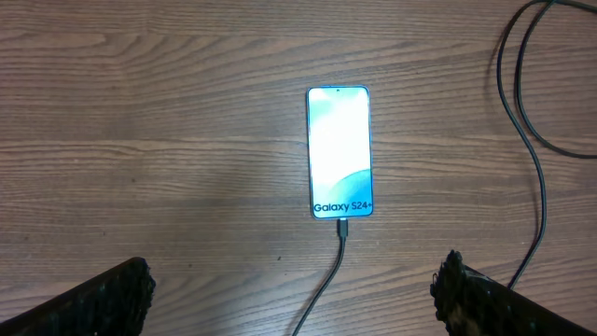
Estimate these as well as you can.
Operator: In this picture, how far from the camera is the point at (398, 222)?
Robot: 0.378 meters
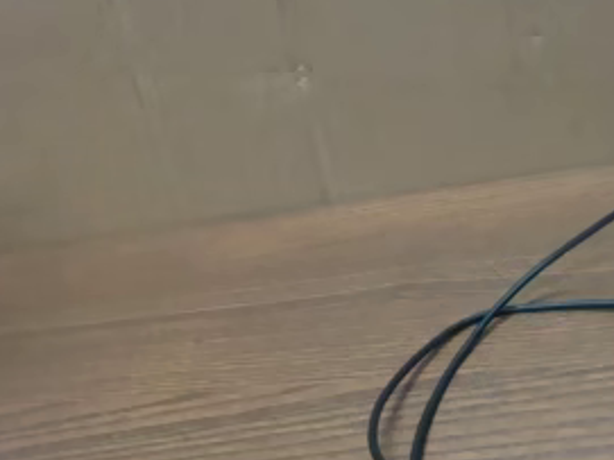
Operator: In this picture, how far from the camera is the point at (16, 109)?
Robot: 0.695 meters
